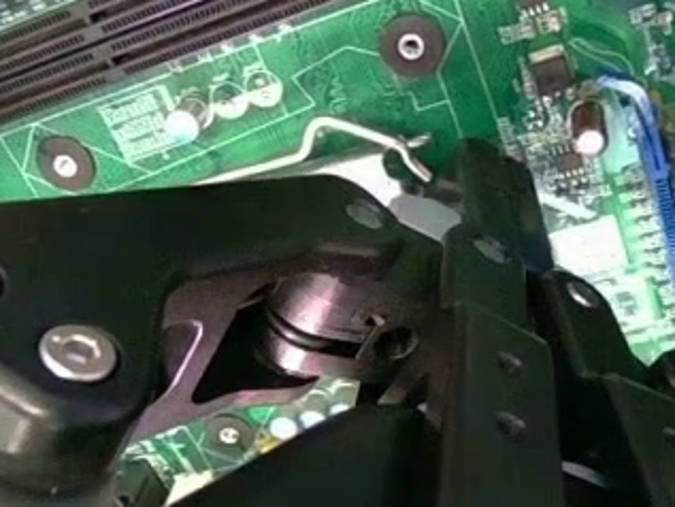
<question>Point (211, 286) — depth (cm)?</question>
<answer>roughly 9.7 cm</answer>
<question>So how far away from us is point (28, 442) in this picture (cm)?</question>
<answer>roughly 7.3 cm</answer>
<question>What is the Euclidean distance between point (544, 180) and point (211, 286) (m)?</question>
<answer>roughly 0.088 m</answer>
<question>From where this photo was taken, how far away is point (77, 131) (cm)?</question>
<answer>roughly 17.4 cm</answer>
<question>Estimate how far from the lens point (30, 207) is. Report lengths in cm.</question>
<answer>roughly 8.9 cm</answer>
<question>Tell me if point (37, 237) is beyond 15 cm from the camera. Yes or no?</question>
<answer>no</answer>
